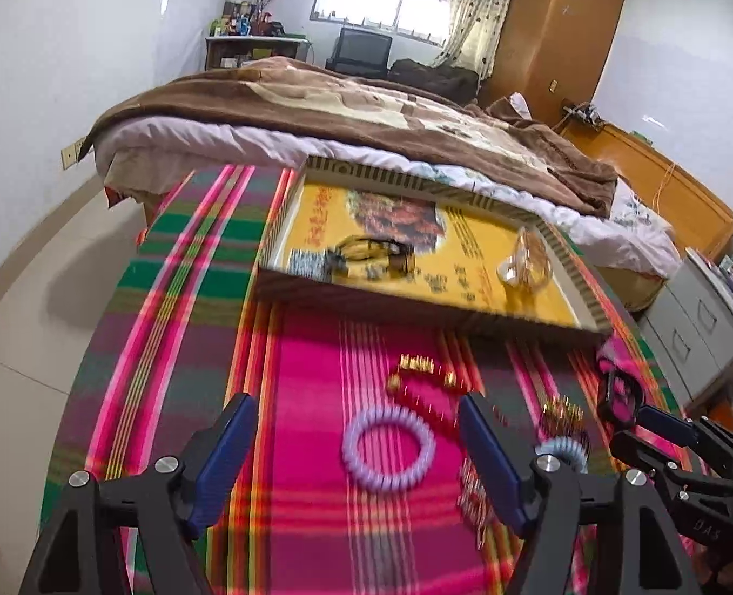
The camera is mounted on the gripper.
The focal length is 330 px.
> Determine whether the spot at x=280, y=62 is located at a distance greater than 300 cm from the camera.
1: Yes
2: No
2
> Depth to the spot at x=466, y=386, please.
1: 10.6 cm
2: 21.1 cm
2
> which of the spot at x=358, y=153 and the spot at x=514, y=559 does the camera see from farther away
1: the spot at x=514, y=559
2: the spot at x=358, y=153
2
> Check which of the spot at x=270, y=198 and the spot at x=128, y=333 is farther from the camera.
1: the spot at x=270, y=198
2: the spot at x=128, y=333
1
> Would the spot at x=296, y=46 be more than 400 cm from the camera in this shot?
1: No
2: Yes
1
> how far apart the spot at x=358, y=153 and the spot at x=514, y=559
1: 69.6 cm
2: 152.2 cm
3: 31.8 cm
4: 14.5 cm
1
> Next, the distance between the spot at x=466, y=386 and the spot at x=128, y=333.
1: 32.6 cm
2: 11.8 cm
3: 23.2 cm
4: 16.6 cm
3
